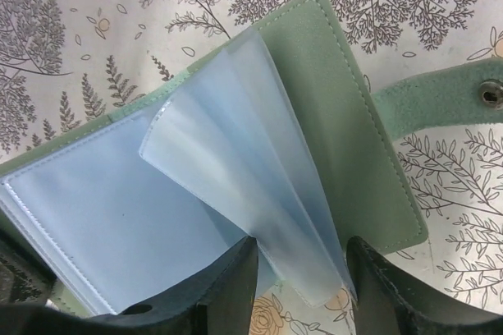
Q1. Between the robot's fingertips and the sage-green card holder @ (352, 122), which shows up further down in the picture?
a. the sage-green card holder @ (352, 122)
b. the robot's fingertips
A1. b

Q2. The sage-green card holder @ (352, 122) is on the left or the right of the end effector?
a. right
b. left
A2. a

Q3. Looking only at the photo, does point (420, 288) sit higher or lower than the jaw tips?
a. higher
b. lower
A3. b

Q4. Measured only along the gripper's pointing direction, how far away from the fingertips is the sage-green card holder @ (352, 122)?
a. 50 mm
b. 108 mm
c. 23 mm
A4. c

